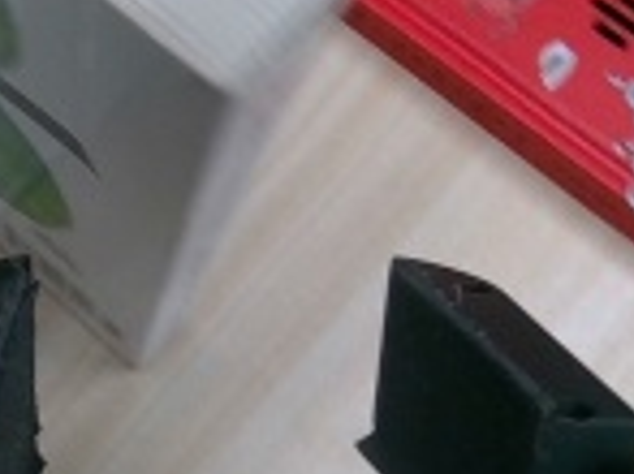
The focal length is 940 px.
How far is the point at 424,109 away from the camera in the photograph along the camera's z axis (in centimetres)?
23.3

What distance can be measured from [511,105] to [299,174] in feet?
0.17

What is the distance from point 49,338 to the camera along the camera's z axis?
0.19 metres

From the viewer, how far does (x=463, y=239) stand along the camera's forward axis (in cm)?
22.4

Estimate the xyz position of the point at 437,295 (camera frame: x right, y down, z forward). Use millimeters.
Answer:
(11, 6, 95)

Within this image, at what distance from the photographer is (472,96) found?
0.23 meters

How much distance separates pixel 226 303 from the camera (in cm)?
20.3

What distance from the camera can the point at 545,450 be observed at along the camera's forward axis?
0.08 m

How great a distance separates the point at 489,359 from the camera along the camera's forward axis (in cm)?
8.4

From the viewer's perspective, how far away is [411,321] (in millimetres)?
98

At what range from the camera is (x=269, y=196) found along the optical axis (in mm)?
215

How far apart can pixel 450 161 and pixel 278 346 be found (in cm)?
6.2

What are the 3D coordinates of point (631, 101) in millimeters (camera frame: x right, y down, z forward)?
(70, -31, 235)

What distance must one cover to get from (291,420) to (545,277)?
0.07 meters

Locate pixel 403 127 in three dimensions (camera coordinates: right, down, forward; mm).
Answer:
(19, -26, 230)
